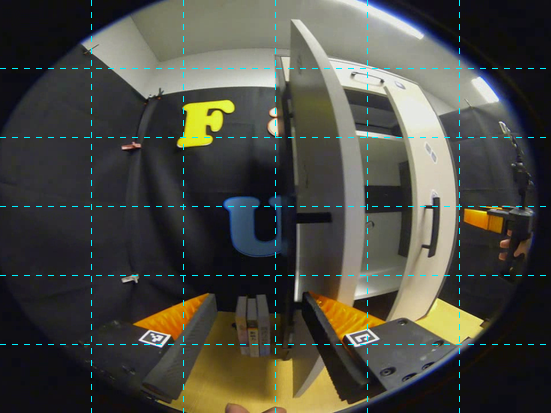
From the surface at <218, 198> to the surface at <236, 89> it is 28.5 inches.
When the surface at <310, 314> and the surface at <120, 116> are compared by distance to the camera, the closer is the surface at <310, 314>.
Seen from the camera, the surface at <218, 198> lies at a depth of 31.6 inches.
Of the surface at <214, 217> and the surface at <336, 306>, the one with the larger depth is the surface at <214, 217>.
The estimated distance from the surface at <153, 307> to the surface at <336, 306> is 39.6 inches.
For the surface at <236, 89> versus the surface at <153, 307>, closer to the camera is the surface at <153, 307>.
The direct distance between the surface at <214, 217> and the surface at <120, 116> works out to 29.2 inches.
